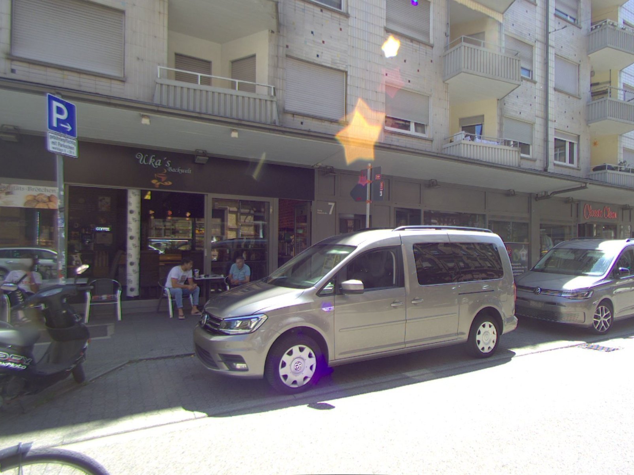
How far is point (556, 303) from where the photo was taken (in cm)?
743

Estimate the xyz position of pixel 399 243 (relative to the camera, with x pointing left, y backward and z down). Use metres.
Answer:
(-1.07, -5.02, 0.07)

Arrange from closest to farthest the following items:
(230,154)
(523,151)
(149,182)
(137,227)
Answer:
(149,182) → (230,154) → (523,151) → (137,227)

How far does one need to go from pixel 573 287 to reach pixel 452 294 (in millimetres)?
3671

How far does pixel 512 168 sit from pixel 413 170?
291cm

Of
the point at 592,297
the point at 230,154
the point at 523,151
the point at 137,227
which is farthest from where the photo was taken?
the point at 137,227

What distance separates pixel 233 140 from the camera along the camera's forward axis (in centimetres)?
840

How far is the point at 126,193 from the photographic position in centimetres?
1299

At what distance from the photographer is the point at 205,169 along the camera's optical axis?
9024 mm

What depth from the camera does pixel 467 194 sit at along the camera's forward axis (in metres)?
12.9

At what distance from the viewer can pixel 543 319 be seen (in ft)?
26.5

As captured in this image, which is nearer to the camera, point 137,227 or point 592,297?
point 592,297

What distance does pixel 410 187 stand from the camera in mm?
11722

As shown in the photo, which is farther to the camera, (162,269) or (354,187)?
(354,187)

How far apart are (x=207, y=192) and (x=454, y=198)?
310 inches

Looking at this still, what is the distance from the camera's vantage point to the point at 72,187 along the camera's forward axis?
797 centimetres

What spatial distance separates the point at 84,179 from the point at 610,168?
701 inches

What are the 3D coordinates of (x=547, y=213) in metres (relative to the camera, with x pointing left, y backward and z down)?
(-9.08, -14.77, -0.90)

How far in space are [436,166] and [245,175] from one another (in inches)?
202

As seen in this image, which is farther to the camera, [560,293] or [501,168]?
[501,168]

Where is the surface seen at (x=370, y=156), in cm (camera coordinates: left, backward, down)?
(-134, -966, -194)

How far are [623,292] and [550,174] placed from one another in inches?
204

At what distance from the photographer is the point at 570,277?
757cm
